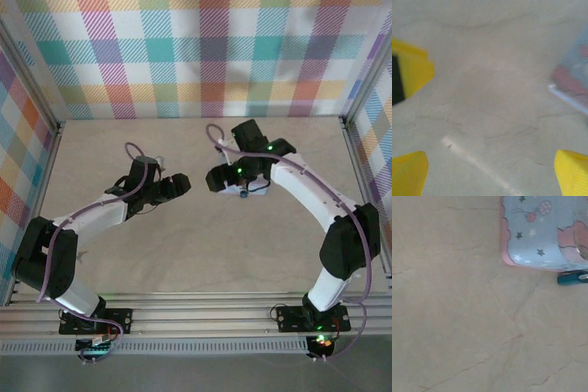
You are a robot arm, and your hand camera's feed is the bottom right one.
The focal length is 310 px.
depth reading for the spot at pixel (478, 270): 24.4 centimeters.
real distance the padlock seen at (576, 278) to the spot at pixel (478, 270): 10.8 centimeters.
the padlock seen at (576, 278) range from camera: 30.0 centimeters.
nearer the camera, the spot at pixel (528, 212) or the spot at pixel (550, 292): The spot at pixel (528, 212).
distance camera to the spot at pixel (555, 211): 21.5 centimeters.
viewer distance to the spot at pixel (410, 230): 20.5 centimeters.
distance camera to the spot at pixel (408, 230): 20.4 centimeters.
camera-to-spot at pixel (394, 271) distance: 19.7 centimeters.
